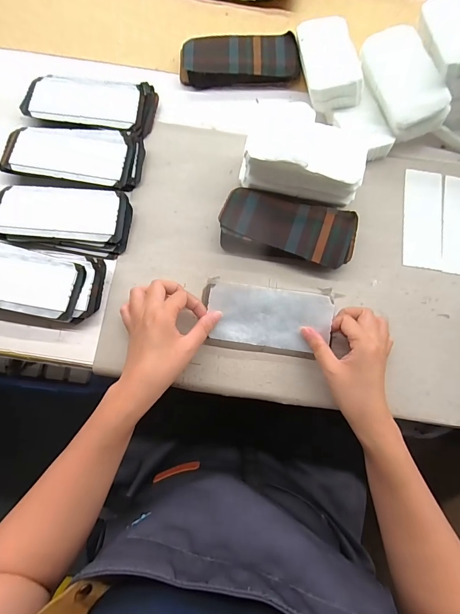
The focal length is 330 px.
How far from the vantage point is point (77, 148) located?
45.2 centimetres

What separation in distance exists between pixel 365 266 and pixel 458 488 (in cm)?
45.1

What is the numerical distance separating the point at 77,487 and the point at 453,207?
57.5cm

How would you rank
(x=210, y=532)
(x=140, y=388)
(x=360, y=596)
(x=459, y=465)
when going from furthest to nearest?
(x=459, y=465)
(x=140, y=388)
(x=210, y=532)
(x=360, y=596)

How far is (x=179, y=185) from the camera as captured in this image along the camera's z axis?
1.551 feet

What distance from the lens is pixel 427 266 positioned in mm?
447

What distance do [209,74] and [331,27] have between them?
190 millimetres

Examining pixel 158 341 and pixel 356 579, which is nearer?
pixel 356 579

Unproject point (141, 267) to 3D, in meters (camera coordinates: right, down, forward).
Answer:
(-0.116, -0.052, 0.437)

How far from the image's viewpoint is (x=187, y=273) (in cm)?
43.9

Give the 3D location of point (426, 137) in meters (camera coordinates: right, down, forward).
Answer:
(0.290, -0.249, 0.493)

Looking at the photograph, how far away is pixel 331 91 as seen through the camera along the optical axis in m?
0.45

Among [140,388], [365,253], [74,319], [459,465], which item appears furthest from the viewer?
[459,465]

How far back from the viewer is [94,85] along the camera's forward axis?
478 millimetres

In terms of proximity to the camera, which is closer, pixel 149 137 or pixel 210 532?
pixel 210 532

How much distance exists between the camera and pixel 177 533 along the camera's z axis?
257mm

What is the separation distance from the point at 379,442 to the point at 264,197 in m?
0.32

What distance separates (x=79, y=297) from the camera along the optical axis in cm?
40.3

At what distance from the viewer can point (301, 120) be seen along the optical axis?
49.0 centimetres

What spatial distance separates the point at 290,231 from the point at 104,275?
24.3cm

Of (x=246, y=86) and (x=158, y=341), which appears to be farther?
(x=246, y=86)

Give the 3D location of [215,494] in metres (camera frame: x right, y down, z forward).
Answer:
(-0.014, 0.178, 0.318)

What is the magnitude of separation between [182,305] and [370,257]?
0.850 ft
